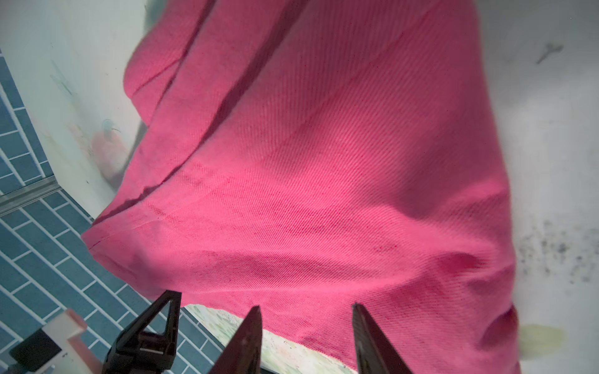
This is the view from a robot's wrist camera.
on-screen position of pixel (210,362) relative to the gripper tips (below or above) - Below.
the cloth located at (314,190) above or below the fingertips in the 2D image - Above.
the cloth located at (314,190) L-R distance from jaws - 0.7 cm to the right.
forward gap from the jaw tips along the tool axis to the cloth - 4.3 cm.
